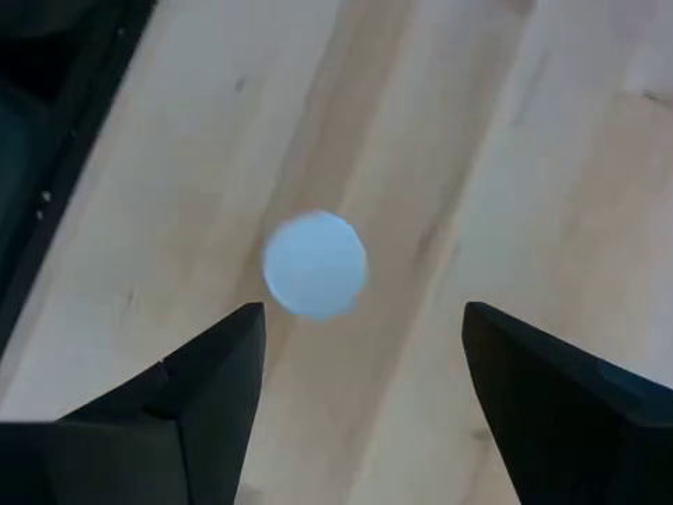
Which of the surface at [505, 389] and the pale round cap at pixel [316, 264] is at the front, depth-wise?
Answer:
The surface at [505, 389].
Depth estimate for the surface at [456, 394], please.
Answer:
176 millimeters.
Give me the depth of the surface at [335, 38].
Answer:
179 millimeters.
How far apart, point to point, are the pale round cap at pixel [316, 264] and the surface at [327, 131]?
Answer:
78 millimeters.
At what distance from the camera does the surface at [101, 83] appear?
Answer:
168 millimeters.
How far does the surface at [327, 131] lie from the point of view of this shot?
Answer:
177 millimeters.
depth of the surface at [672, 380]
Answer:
181 millimeters.
